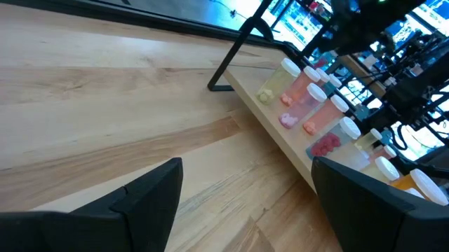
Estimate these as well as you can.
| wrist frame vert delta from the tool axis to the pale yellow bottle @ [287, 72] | up 2.5 cm |
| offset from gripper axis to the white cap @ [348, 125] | right 12.5 cm, down 2.8 cm |
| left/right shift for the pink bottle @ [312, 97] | right 9.1 cm |
